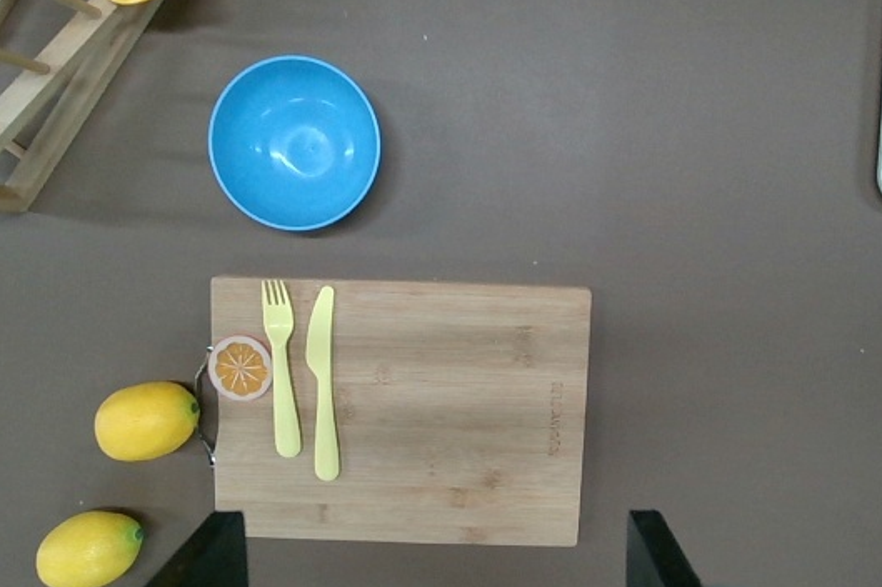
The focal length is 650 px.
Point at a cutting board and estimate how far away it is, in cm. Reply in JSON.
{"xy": [439, 424], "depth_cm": 57.2}
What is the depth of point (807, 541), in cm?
59.7
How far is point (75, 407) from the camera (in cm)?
58.1
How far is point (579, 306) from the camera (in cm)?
56.2
